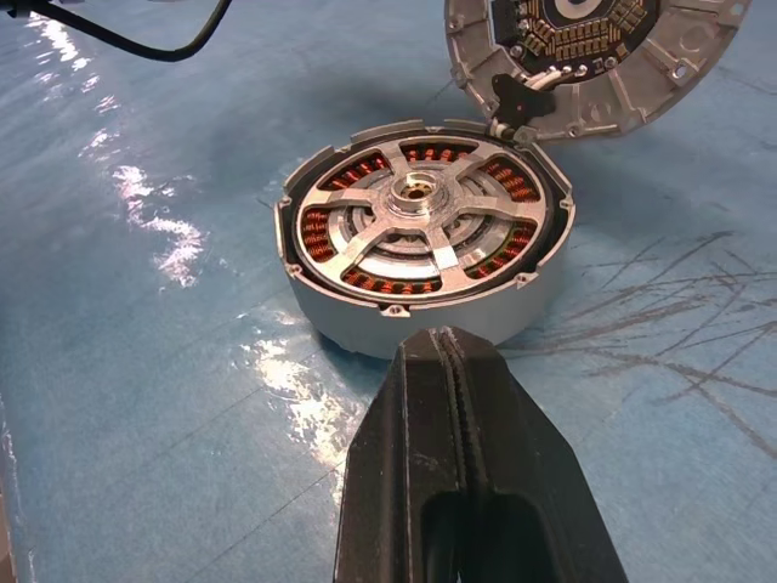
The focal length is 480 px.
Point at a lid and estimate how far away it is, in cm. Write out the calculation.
Pixel: (556, 69)
Endpoints: (452, 70), (707, 70)
Apparent size = 707 - 452 = 255 px
Actual size ≈ 8.3 cm
Depth = focal length × actual size / apparent size = 480 × 8.3 / 255 = 15.6 cm
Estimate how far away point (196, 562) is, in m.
0.129
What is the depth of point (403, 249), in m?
0.150
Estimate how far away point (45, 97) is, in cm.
33.7
